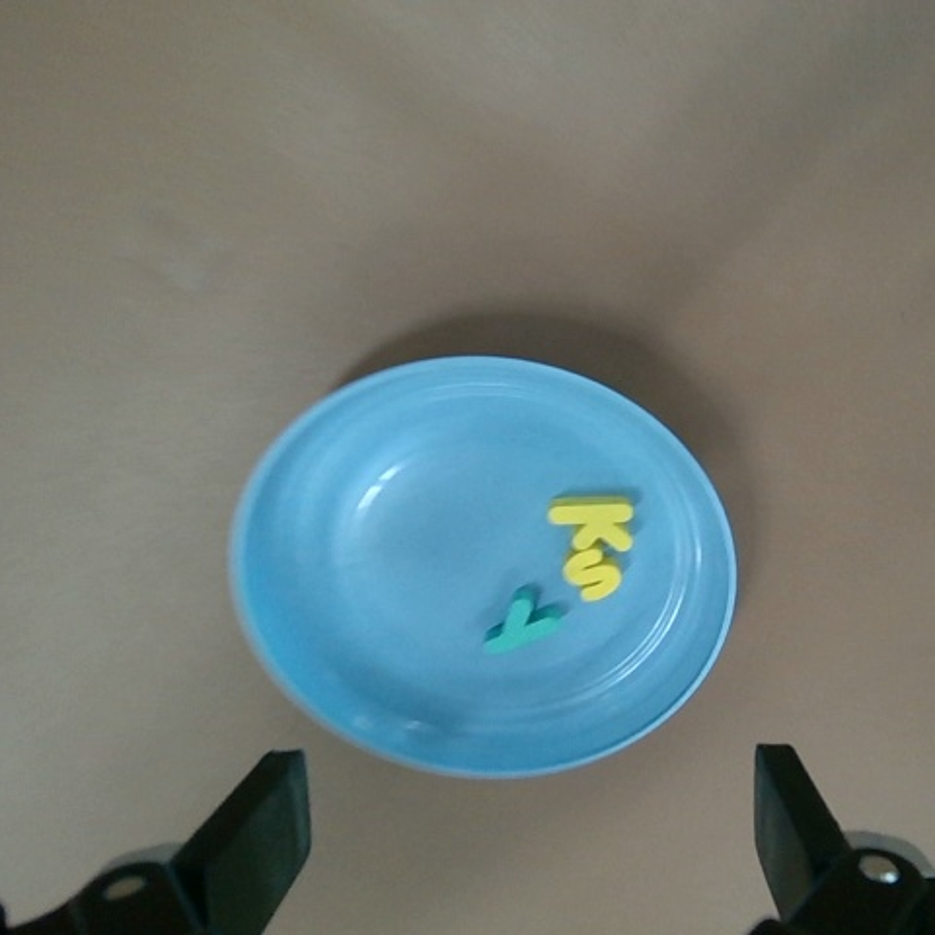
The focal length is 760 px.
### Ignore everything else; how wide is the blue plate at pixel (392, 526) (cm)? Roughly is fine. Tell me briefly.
The estimated width of the blue plate at pixel (392, 526) is 20cm.

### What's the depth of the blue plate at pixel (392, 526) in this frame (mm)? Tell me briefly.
In camera coordinates, the blue plate at pixel (392, 526) has a depth of 308mm.

